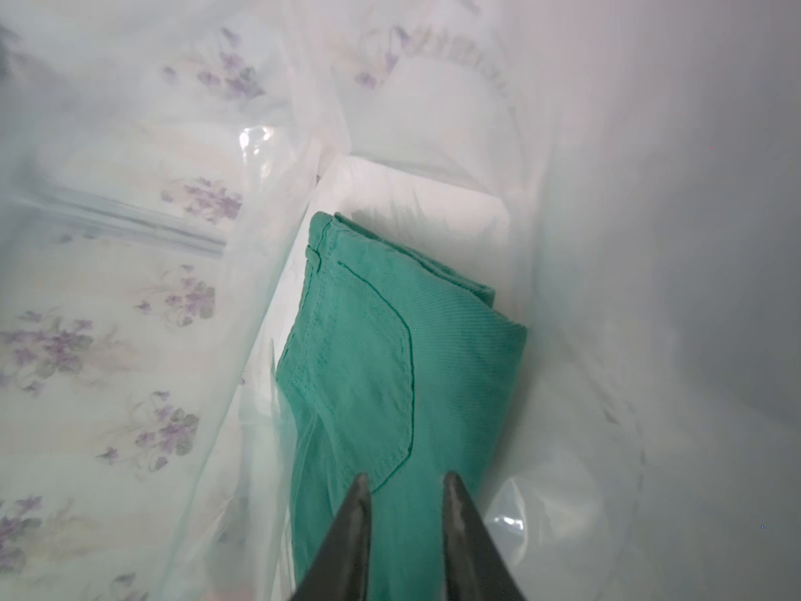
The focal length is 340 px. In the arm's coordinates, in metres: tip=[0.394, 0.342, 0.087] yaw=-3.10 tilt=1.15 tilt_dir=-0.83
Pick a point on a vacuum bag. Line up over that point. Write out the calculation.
Vacuum bag: at (566, 442)
Going straight down, the gripper lands at: (558, 469)
Offset right in the image ≈ 0.004 m
Offset up in the image ≈ 0.010 m
Image right, in the arm's axes = (cos(yaw), sin(yaw)) = (cos(-3.10), sin(-3.10)) = (-0.999, -0.042)
Image up, in the arm's axes = (-sin(yaw), cos(yaw)) = (0.042, -0.999)
Move = offset right × image right + offset up × image up = 0.004 × (-0.999, -0.042) + 0.010 × (0.042, -0.999) = (-0.004, -0.010) m
Goal = tip + move = (0.394, 0.342) + (-0.004, -0.010) = (0.390, 0.332) m
Distance to move = √((-0.004)² + (-0.010)²) = 0.011 m
Lined up to begin with (within 0.02 m)? 0.011 < 0.02, so yes
